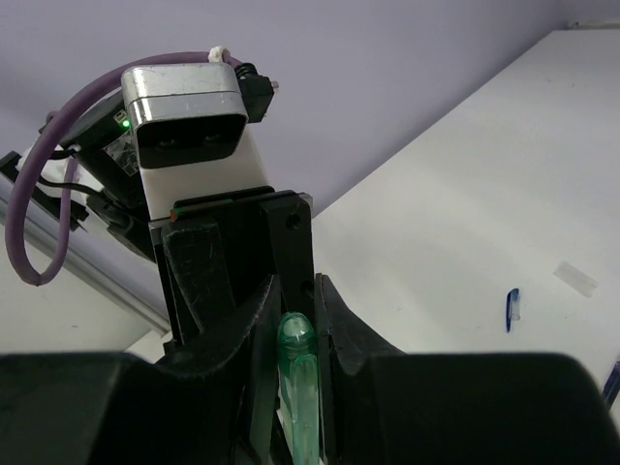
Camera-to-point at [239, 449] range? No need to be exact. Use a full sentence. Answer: From the lens, the point at [239, 449] is about 69 millimeters away.
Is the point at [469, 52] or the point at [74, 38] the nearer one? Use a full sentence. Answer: Between the point at [74, 38] and the point at [469, 52], the nearer to the camera turns out to be the point at [74, 38].
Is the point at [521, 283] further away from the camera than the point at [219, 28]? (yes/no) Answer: no
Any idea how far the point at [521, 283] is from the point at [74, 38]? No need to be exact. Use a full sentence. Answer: A string stretched from the point at [521, 283] to the point at [74, 38] would measure 700 millimeters.
